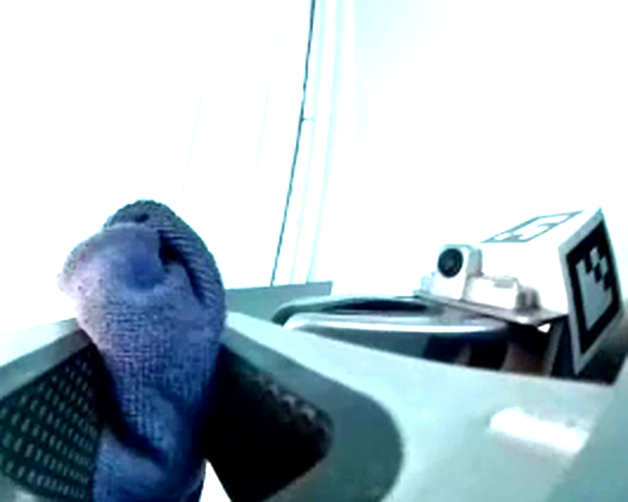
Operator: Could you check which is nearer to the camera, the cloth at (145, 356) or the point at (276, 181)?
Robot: The cloth at (145, 356).
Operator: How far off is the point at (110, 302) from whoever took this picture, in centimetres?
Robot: 8.3 centimeters.
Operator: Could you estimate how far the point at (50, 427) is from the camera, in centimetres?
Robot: 7.4 centimeters.
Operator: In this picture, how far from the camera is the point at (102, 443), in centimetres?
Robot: 9.6 centimeters.
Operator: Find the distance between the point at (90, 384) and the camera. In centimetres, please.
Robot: 9.1 centimeters.
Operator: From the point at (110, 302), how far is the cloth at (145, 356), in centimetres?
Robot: 1.7 centimeters.
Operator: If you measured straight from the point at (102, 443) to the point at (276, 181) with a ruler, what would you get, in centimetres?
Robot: 110.4 centimeters.
